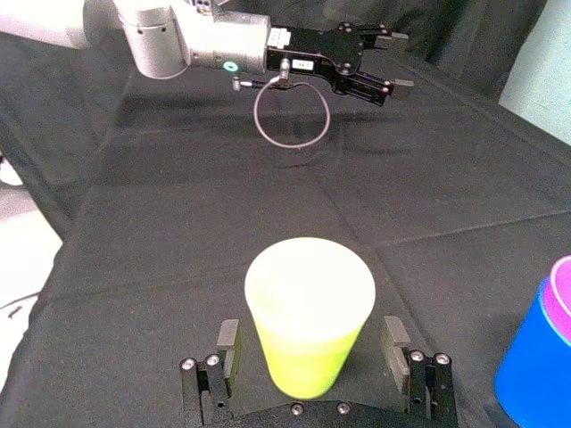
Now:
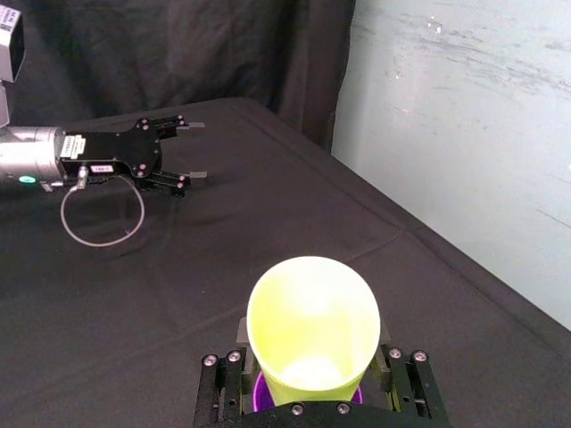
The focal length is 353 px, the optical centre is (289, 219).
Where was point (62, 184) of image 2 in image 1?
[251, 83]
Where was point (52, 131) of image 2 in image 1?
[264, 18]
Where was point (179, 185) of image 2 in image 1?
[385, 90]
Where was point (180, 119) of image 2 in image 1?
[382, 28]
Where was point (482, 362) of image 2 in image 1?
out of view
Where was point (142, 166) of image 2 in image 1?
[347, 64]
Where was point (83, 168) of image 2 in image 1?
[285, 60]
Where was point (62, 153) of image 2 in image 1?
[268, 42]
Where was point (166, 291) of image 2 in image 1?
[345, 205]
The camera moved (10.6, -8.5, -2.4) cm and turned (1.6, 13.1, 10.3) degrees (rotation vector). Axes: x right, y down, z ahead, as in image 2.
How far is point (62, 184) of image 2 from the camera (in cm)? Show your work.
In image 1: (251, 83)
Lens distortion: small
Without the rotation = (251, 83) rotated by (-1.6, -13.1, -10.3) degrees = (142, 103)
Shift in y = 103 - 184 = -81 px
Pixels from centre = 103 - 219 = -116 px
Depth = (focal length * move down - pixels from centre * move ahead) / shift = (353 * (-8.5) - (-116) * (-2.4)) / (-81) = (-3000.5 - 278.4) / (-81) = -3278.9 / (-81) = 40.5 cm
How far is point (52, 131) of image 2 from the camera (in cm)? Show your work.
In image 1: (264, 18)
Lens distortion: small
Without the rotation = (264, 18) rotated by (-1.6, -13.1, -10.3) degrees = (145, 36)
Shift in y = 36 - 131 = -95 px
Pixels from centre = 36 - 219 = -183 px
Depth = (focal length * move down - pixels from centre * move ahead) / shift = (353 * (-8.5) - (-183) * (-2.4)) / (-95) = (-3000.5 - 439.2) / (-95) = -3439.7 / (-95) = 36.2 cm
